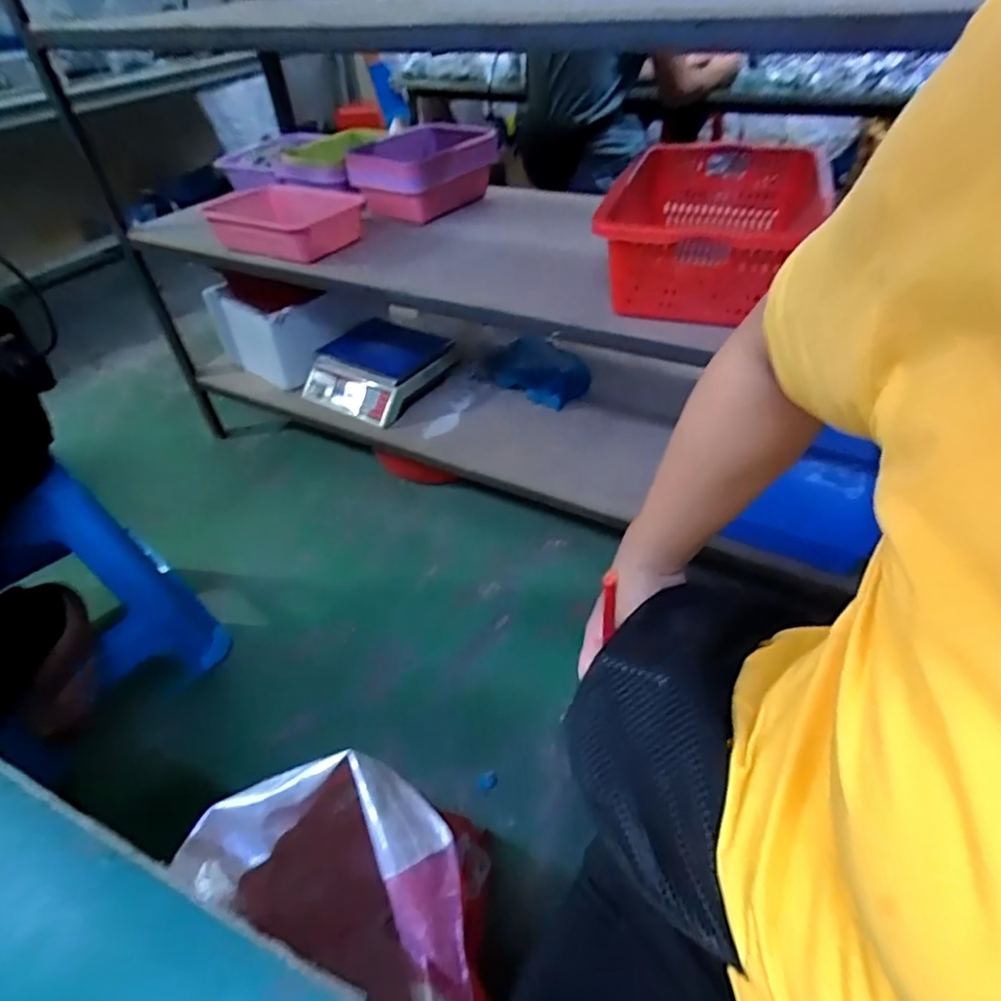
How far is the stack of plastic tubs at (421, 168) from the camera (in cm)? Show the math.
Edges: (352, 187), (496, 131)
True span ≈ 32.7 cm
Span in pixels = √((496 - 352)² + (187 - 131)²) = 155 px
Focal length ≈ 600 px
Depth = focal length · true span / span in pixels = 600 · 32.7 / 155 = 126.6 cm
